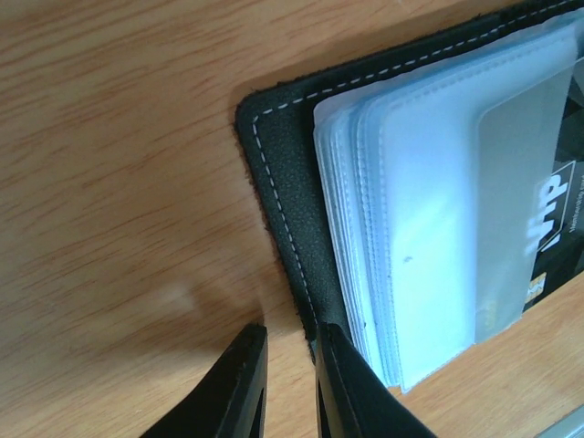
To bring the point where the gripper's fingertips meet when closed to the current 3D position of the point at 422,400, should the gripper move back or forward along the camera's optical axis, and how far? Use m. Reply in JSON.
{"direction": "forward", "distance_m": 0.059}

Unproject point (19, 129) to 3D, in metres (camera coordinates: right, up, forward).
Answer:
(-0.042, 0.013, 0.055)

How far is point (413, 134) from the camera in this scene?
69mm

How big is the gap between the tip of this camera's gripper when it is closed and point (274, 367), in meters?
0.015

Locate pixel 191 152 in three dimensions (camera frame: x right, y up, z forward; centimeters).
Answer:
(-1.8, 1.2, 6.6)

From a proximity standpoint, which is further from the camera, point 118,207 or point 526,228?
point 526,228

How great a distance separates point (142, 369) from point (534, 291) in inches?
4.86

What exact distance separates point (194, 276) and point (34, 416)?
0.049 m

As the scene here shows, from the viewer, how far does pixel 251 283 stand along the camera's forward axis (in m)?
0.087

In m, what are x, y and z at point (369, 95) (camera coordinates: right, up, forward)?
(0.015, 0.023, 0.067)

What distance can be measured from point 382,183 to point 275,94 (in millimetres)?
27

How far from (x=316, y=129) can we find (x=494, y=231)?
5.8cm

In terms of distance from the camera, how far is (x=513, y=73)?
7.1 cm

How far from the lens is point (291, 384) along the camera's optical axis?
0.113 metres

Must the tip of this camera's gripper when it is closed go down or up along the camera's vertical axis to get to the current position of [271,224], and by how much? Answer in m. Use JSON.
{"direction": "up", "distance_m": 0.032}

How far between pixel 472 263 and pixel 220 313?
67 millimetres

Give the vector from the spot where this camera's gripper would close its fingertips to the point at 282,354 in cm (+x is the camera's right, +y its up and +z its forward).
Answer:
(-0.3, -0.6, 0.8)

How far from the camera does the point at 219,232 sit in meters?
0.077

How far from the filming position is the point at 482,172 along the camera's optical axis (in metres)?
0.081

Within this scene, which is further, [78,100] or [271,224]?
[271,224]

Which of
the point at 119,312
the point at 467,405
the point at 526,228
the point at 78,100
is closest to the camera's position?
the point at 78,100

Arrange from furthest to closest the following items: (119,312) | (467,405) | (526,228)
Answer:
(467,405)
(526,228)
(119,312)

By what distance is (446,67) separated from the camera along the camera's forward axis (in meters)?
0.069

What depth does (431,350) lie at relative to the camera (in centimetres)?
10.9

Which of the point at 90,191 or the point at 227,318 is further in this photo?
the point at 227,318

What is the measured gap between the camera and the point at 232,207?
75 mm

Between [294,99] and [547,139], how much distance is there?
63 mm
